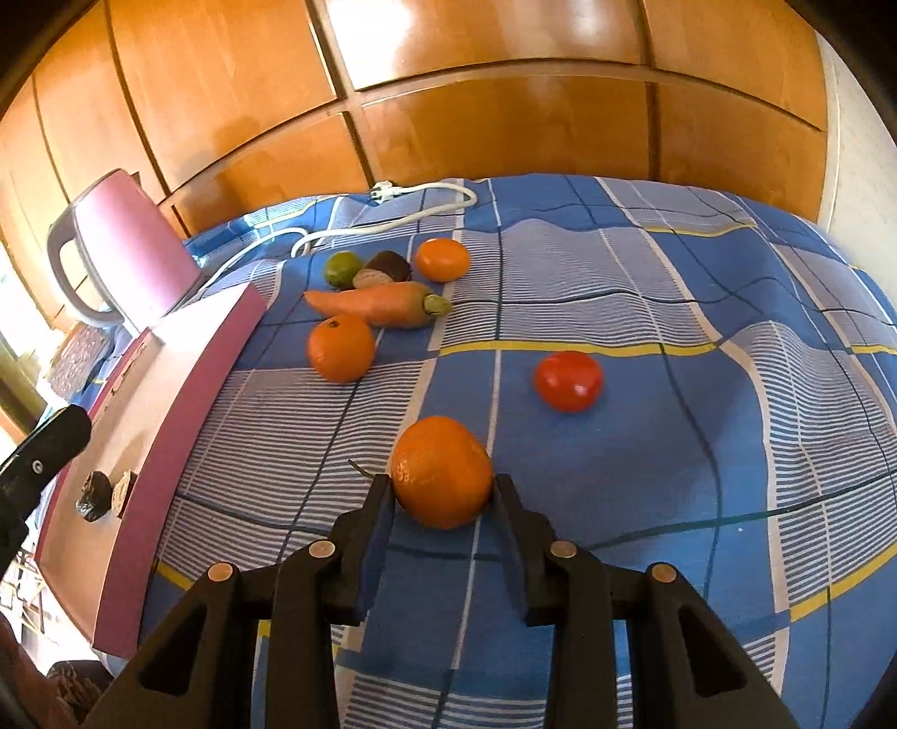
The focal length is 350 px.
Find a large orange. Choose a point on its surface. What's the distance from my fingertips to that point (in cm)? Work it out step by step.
Where the fingertips would meet: pixel (444, 486), depth: about 12.9 cm
Large orange: pixel (440, 469), depth: about 10.9 cm
Forward = object depth - fingertip depth = 10.9 - 12.9 = -2.0 cm
Right of the fingertips: about -0.1 cm
Down from the fingertips: about -1.1 cm
Total distance = sqrt(forward^2 + right^2 + down^2) = sqrt((-2.0)^2 + (-0.1)^2 + (-1.1)^2) = 2.3 cm
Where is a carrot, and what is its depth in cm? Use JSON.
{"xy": [406, 304], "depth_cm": 20.1}
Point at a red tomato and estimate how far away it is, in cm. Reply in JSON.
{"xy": [568, 381], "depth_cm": 14.1}
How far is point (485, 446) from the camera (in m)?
0.149
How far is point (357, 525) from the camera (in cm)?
8.8
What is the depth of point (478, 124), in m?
0.334
